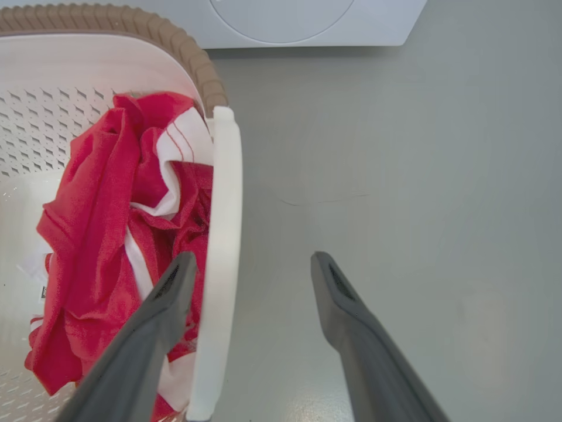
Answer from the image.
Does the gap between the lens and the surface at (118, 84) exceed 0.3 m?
no
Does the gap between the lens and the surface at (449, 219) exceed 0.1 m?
yes
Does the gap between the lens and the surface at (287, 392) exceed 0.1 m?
yes
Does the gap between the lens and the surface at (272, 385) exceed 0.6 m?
no
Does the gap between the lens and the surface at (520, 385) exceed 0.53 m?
no
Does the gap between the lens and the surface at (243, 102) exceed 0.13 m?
yes
